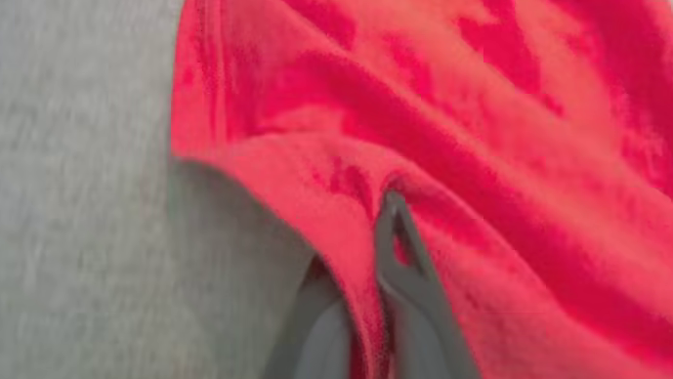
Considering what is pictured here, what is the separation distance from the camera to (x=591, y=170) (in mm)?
180

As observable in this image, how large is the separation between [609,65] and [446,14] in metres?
0.08

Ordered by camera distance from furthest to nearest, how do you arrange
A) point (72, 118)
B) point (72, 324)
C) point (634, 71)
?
point (634, 71) → point (72, 118) → point (72, 324)

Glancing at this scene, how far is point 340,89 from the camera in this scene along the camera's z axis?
160 mm

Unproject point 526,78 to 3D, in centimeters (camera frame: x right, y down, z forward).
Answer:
(8.3, -4.8, 20.0)

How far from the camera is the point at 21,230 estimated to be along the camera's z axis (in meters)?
0.12

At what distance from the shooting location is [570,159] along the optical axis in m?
0.18

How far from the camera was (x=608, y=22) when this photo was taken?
0.708 ft

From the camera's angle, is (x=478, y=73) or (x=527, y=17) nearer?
(x=478, y=73)

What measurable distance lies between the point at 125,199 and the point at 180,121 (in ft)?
0.10

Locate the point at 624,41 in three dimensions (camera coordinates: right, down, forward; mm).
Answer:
(135, -70, 213)

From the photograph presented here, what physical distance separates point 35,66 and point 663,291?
223mm

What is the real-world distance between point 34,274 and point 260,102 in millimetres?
80

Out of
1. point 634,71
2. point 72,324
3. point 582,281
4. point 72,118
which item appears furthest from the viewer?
point 634,71

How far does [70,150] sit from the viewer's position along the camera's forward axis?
13.7 centimetres

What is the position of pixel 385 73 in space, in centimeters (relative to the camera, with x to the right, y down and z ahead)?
(1.8, -4.2, 16.8)

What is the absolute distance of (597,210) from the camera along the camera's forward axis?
176 mm

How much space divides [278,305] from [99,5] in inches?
4.60

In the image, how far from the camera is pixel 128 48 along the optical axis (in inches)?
6.20

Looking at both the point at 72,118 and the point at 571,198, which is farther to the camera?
the point at 571,198

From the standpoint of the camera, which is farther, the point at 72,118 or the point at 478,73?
the point at 478,73

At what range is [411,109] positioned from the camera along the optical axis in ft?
0.52

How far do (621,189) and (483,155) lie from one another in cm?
6.6
